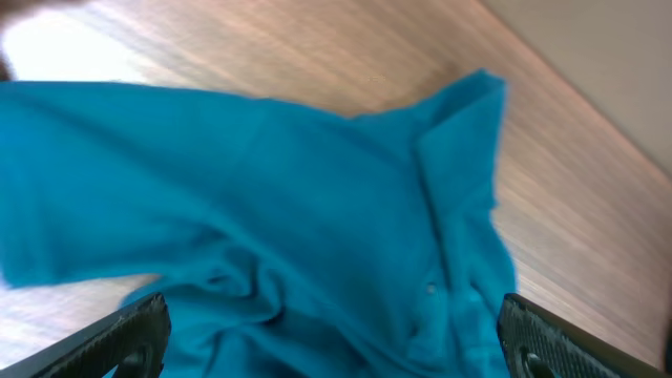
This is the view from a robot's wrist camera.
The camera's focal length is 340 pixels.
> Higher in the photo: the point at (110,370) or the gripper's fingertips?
the gripper's fingertips
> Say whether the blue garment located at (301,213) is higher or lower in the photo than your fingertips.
higher
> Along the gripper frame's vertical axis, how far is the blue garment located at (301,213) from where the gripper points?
down 65 mm
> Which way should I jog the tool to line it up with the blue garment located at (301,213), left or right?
left
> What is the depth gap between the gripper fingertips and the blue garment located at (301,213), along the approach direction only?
166 mm
